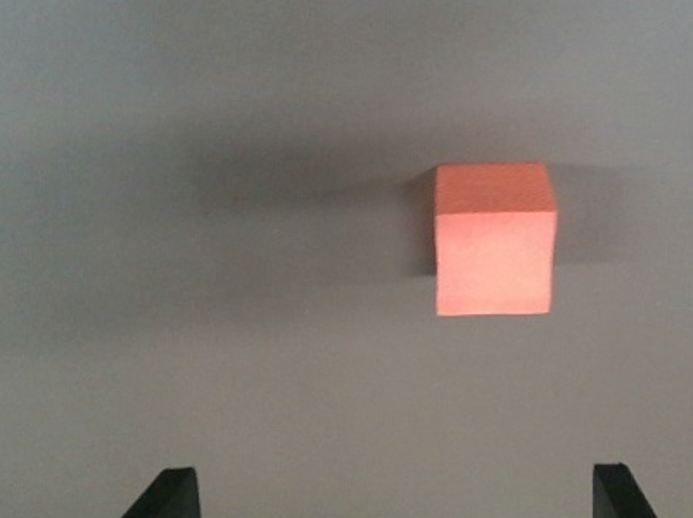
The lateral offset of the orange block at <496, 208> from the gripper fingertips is 40 millimeters right.
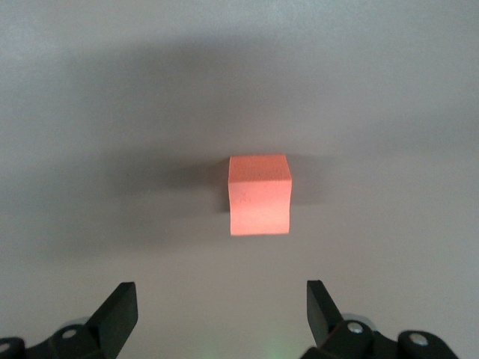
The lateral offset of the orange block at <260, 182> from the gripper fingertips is 29 millimeters right.
